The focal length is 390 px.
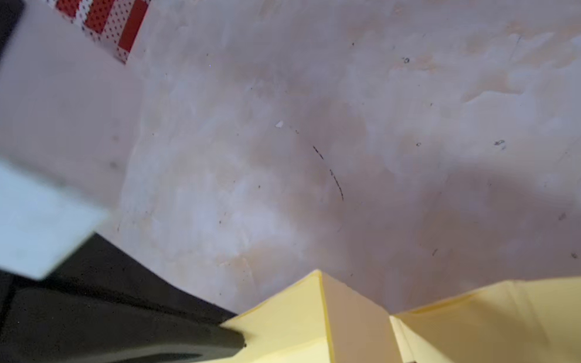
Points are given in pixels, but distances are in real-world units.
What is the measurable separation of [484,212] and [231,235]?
0.180 meters

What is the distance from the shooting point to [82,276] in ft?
0.396

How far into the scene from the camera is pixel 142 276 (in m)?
0.133

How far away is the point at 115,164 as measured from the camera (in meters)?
0.064

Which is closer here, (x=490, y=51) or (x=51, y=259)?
(x=51, y=259)

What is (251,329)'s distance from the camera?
5.95 inches

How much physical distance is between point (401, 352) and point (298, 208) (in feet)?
0.438

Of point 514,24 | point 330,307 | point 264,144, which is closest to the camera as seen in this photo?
point 330,307

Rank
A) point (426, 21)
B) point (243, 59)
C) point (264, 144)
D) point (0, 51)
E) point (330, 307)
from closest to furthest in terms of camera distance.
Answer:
point (0, 51), point (330, 307), point (426, 21), point (264, 144), point (243, 59)

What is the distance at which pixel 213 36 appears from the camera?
39.9 centimetres

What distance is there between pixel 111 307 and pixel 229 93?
0.254m

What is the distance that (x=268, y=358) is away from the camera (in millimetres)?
180

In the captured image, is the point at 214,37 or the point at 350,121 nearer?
the point at 350,121

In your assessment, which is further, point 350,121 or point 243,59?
point 243,59

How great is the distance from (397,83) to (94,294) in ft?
0.612

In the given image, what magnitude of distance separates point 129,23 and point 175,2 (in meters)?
0.140

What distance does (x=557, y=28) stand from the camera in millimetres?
182

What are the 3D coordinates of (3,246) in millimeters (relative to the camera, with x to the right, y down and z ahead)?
(-45, 10, 64)

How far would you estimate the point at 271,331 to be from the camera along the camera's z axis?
0.504 ft

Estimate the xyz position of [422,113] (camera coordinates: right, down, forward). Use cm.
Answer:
(7.3, -3.3, 21.6)

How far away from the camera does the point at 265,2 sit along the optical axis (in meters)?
0.354

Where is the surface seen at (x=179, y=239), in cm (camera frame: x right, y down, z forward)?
(-9.4, 4.8, 34.2)

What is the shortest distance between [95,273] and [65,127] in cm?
7.7
